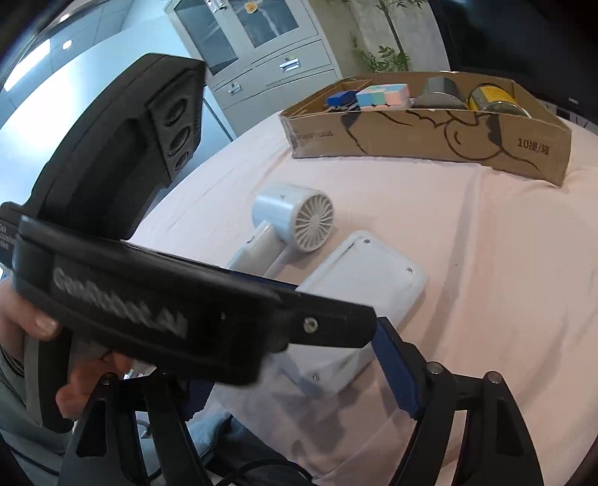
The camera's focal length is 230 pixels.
Depth check: is the spot at column 465, row 364 in front of the spot at column 387, row 182 from the camera's point of view?
Answer: yes
I'm trying to figure out if the spot at column 350, row 214 or the spot at column 416, row 372 is closer to the camera. Which? Use a full sentence.
Answer: From the camera's viewpoint, the closer of the spot at column 350, row 214 and the spot at column 416, row 372 is the spot at column 416, row 372.
Is the spot at column 380, row 258 farther from the camera than the spot at column 395, row 116?
Answer: no
How far from the camera would you say the spot at column 350, row 92 is, in centimeters? Roughly is fine. Use a full sentence.
Answer: The spot at column 350, row 92 appears at a camera distance of 28 centimeters.
